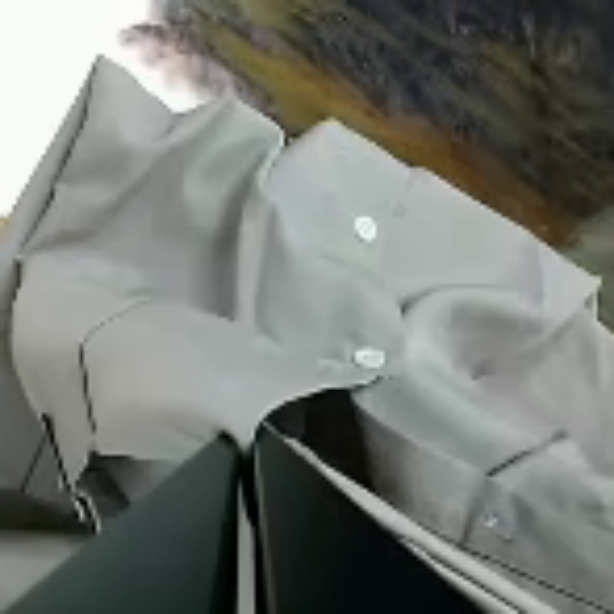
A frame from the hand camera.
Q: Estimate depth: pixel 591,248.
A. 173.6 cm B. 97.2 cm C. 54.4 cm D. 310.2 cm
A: C. 54.4 cm
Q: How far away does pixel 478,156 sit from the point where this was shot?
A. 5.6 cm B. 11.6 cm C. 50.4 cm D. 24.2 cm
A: C. 50.4 cm
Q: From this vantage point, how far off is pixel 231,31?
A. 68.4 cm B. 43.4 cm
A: B. 43.4 cm
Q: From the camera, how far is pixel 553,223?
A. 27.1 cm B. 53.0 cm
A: B. 53.0 cm
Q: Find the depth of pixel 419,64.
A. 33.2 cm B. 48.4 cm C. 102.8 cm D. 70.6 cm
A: B. 48.4 cm
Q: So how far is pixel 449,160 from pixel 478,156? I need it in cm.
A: 1.8 cm
